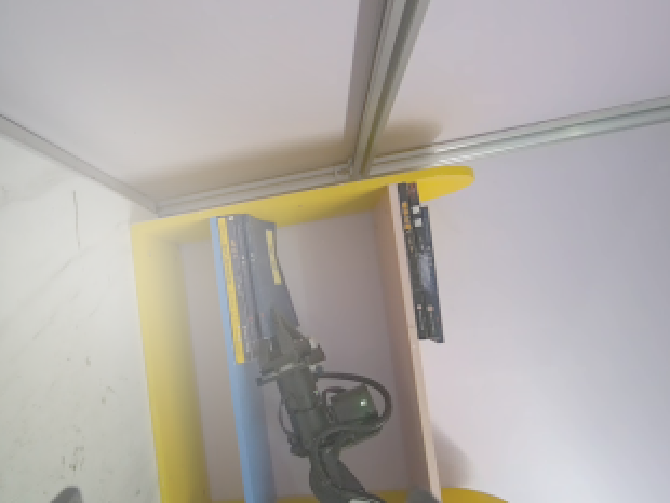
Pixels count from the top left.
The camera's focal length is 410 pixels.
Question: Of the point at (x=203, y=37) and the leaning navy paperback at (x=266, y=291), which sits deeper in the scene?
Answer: leaning navy paperback at (x=266, y=291)

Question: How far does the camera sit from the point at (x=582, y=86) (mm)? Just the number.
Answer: 680

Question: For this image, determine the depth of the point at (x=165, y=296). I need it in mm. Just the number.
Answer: 692

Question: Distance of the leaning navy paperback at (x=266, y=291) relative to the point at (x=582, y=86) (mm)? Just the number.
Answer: 529

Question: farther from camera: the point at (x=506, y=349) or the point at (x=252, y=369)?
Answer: point at (x=506, y=349)

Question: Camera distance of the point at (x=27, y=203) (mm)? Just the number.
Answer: 373

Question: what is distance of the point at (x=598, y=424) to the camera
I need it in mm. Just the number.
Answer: 796

